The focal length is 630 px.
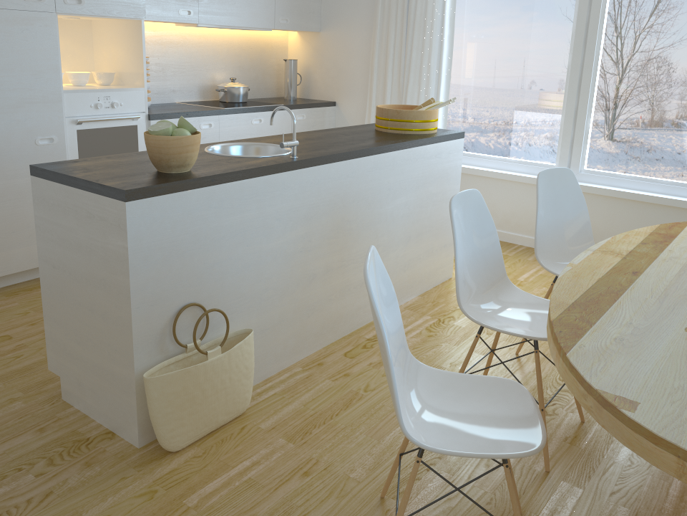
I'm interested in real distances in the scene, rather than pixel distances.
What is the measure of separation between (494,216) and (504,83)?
3.38ft

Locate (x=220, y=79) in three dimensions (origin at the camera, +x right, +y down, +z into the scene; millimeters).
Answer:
(-1045, -1505, 5277)

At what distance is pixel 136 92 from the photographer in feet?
13.2

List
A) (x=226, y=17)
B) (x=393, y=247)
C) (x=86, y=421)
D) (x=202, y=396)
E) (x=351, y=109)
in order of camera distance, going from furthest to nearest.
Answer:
(x=351, y=109) > (x=226, y=17) > (x=393, y=247) > (x=86, y=421) > (x=202, y=396)

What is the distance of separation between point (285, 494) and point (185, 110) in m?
3.07

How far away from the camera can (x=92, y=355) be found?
7.81 feet

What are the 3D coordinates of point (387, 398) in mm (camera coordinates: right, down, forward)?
(185, 589, 2707)

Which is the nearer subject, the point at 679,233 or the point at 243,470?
the point at 243,470

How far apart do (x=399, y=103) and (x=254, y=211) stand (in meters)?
2.97

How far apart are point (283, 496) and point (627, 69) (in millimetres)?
3634

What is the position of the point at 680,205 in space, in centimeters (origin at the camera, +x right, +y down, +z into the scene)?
(220, -34, 412)

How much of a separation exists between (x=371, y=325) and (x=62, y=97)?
2.22m

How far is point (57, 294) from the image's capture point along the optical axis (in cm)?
245

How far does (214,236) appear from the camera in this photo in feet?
7.81

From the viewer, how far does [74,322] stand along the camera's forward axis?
2411 mm

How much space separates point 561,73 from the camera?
4500mm

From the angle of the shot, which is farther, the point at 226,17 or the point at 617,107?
the point at 226,17

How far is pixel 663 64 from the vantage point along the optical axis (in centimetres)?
409

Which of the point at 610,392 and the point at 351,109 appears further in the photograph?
the point at 351,109

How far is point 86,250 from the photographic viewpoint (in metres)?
2.24

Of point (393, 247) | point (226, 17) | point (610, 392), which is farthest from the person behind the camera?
point (226, 17)

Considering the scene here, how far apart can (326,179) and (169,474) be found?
1.37 meters

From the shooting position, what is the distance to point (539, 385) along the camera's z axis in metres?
2.29
